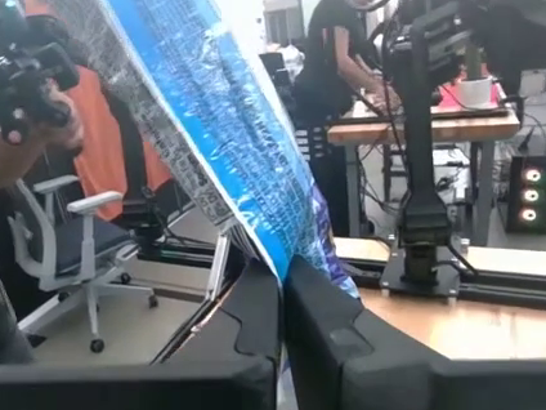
Q1. Camera distance of the spot at pixel column 138, row 292? A rough figure will do.
A1. Depth: 91 inches.

Q2. Determine whether the spot at pixel column 151, row 259 or the spot at pixel column 517, row 165 is closer to the camera.
A2. Should be the spot at pixel column 151, row 259.

Q3. camera to the spot at pixel column 41, row 259 distance pls
A rough figure will do.
A3. The spot at pixel column 41, row 259 sits about 72 inches away.

Q4. Which is nearer in depth, the spot at pixel column 523, row 399 or the spot at pixel column 527, row 59?
A4. Going with the spot at pixel column 523, row 399.

